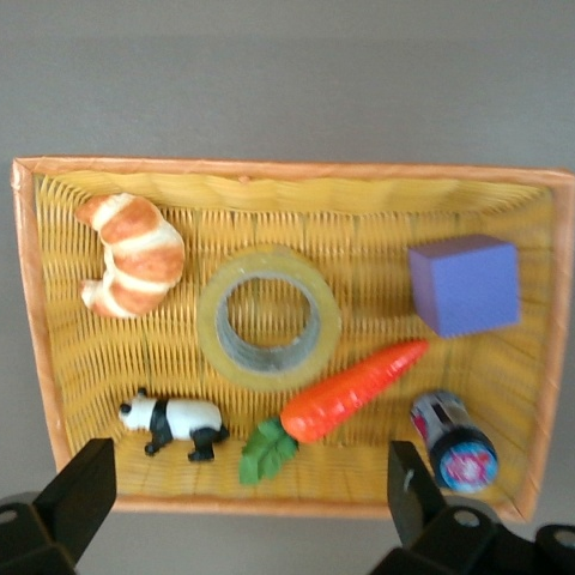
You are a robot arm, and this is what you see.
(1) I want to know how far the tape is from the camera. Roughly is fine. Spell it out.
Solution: Thirty-eight centimetres
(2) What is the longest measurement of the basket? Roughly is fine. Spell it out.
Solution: Forty centimetres
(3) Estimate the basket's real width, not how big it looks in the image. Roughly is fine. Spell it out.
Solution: Twenty-eight centimetres
